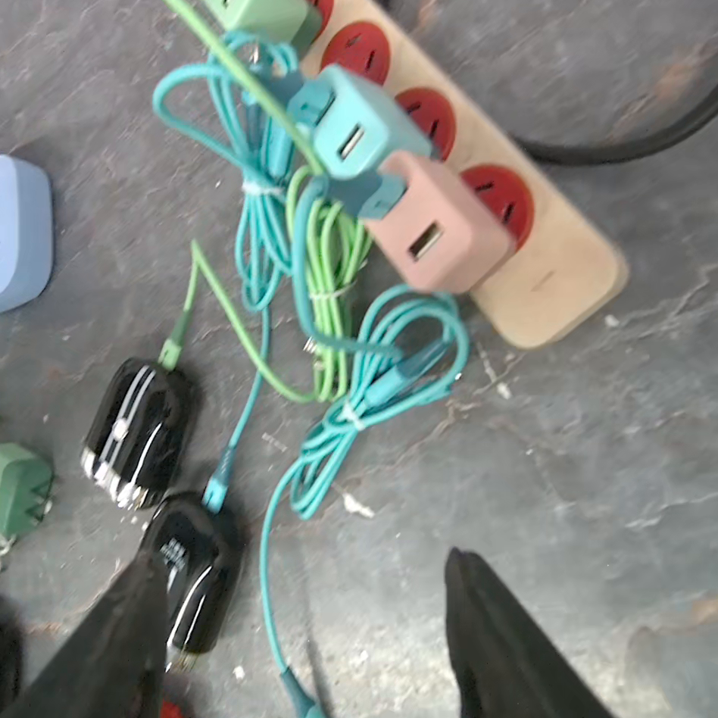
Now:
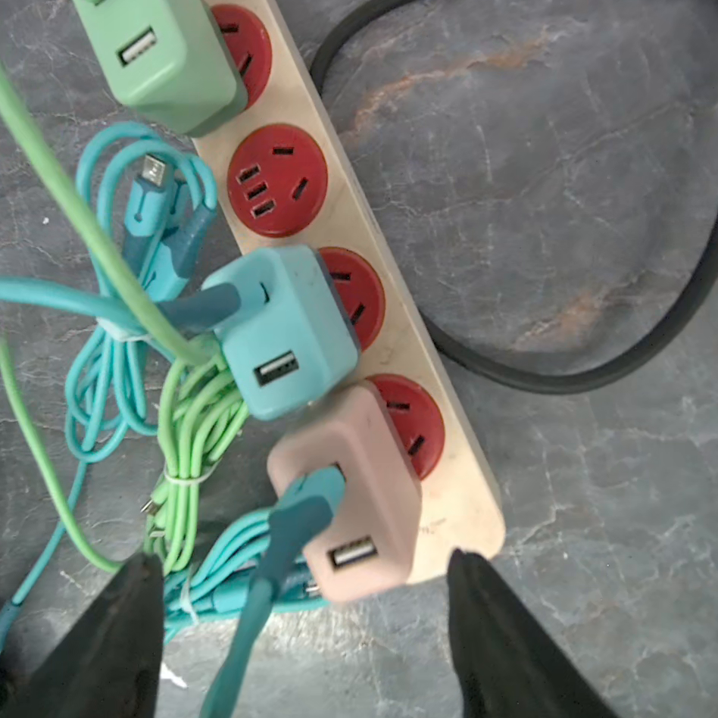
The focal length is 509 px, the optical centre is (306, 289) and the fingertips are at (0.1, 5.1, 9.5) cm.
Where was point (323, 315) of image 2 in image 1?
[384, 99]
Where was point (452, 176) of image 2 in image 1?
[513, 19]
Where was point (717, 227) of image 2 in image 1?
out of view
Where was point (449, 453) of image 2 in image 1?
[540, 213]
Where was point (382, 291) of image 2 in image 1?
[452, 107]
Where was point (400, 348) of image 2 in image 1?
[476, 142]
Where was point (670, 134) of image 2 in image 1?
out of view
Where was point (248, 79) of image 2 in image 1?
[320, 6]
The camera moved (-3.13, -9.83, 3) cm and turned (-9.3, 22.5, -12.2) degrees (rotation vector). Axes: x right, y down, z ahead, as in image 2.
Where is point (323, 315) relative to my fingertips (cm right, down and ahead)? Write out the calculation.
Same point in image 1: (384, 99)
Lens distortion: small
Without the rotation = (384, 99) rotated by (9.3, -22.5, 12.2) degrees = (232, -2)
Shift in y = -2 - 315 = -317 px
Pixels from centre = -2 - 289 = -291 px
Depth = (focal length × move down - pixels from centre × move ahead) / shift = (509 × (-9.83) - (-291) × 3) / (-317) = (-5003.47 - (-873)) / (-317) = -4130.47 / (-317) = 13.0 cm
Right of the camera = (x - centre x) × depth / focal length = (323 - 306) × 13.0 / 509 = 0.4 cm
Down from the camera = (y - centre y) × depth / focal length = (315 - 289) × 13.0 / 509 = 0.7 cm
Offset = (right, down, depth) - fingertips = (0.4, 0.7, 13.0) - (0.1, 5.1, 9.5) = (0.3, -4.4, 3.5) cm
Would the fingertips close on that exact spot? no
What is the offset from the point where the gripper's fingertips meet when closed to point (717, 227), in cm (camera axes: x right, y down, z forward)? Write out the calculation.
Same point in image 1: out of view, so can't triangulate
Depth by eye ≈ 17.8 cm
Right of the camera ≈ 14.4 cm
Down from the camera ≈ -2.0 cm
Offset = (right, down, depth) - fingertips = (14.4, -2.0, 17.8) - (0.1, 5.1, 9.5) = (14.3, -7.1, 8.3) cm
Would the fingertips close on that exact spot? no
